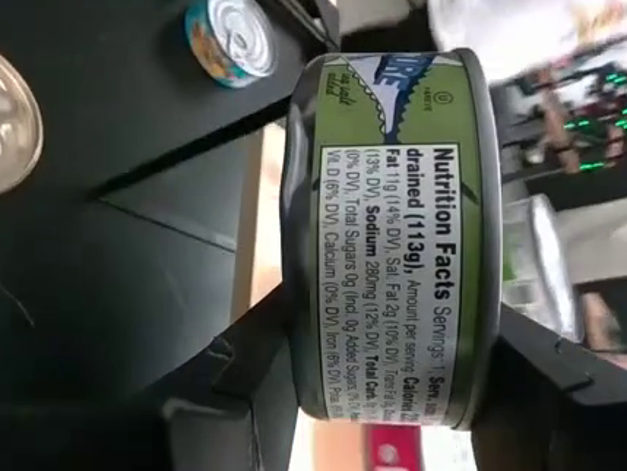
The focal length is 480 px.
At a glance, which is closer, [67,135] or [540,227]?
[540,227]

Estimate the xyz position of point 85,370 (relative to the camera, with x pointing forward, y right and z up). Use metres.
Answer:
(0.291, -0.135, -0.080)

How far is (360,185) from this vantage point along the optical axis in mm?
75

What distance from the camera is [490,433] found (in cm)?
7.9

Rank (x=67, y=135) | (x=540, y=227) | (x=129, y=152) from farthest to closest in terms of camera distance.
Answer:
(x=129, y=152) > (x=67, y=135) > (x=540, y=227)

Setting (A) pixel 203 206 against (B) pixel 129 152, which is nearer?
(B) pixel 129 152

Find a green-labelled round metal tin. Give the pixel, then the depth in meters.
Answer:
(395,233), 0.073 meters

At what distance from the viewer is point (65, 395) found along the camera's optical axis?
0.28 meters

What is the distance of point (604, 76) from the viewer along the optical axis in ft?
11.32

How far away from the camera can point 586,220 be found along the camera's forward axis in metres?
3.95

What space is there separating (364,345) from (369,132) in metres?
0.04

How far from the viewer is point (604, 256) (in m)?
3.83

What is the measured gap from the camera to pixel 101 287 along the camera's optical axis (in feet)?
1.01

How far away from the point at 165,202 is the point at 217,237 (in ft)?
0.17

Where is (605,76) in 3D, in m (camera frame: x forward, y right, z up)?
(3.449, 2.226, 1.206)

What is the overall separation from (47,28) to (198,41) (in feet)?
0.40

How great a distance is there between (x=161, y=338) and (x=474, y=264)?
30.2 cm

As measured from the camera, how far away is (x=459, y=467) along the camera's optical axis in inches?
9.85
